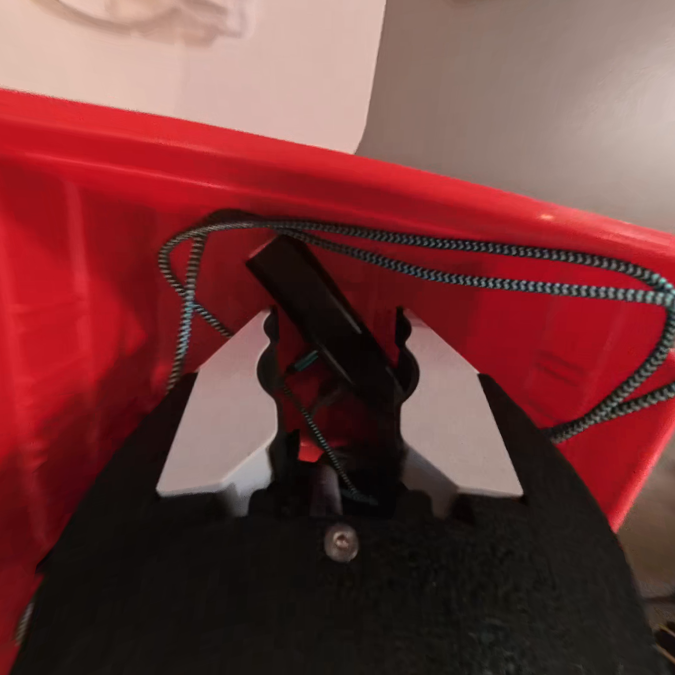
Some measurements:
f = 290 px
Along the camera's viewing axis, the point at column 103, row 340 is 12.5 centimetres out.
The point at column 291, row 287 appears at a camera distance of 12.8 centimetres.
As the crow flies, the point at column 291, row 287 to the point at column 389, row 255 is 5.7 centimetres.
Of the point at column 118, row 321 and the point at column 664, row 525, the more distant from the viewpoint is the point at column 664, row 525.
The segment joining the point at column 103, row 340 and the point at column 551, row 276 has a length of 19.1 centimetres.
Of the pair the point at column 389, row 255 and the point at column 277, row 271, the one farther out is the point at column 389, row 255.
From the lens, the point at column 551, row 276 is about 12.4 centimetres away.
